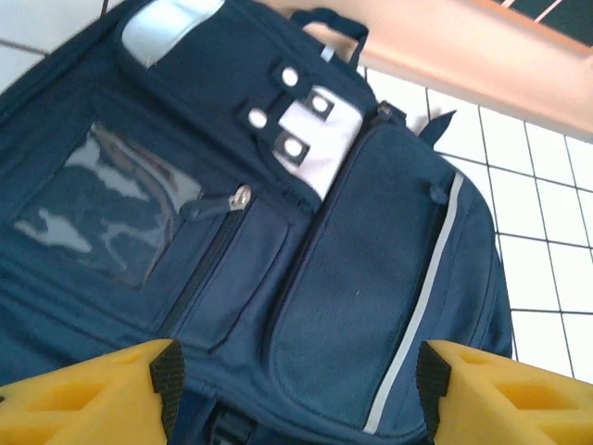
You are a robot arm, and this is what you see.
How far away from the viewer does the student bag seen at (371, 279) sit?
27.3 centimeters

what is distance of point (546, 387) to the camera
6.9 centimeters

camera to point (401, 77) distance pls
49.5 centimeters

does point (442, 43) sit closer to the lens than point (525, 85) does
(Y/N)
Y

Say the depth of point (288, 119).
28.9 centimeters

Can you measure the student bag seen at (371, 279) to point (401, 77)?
34.0 centimeters

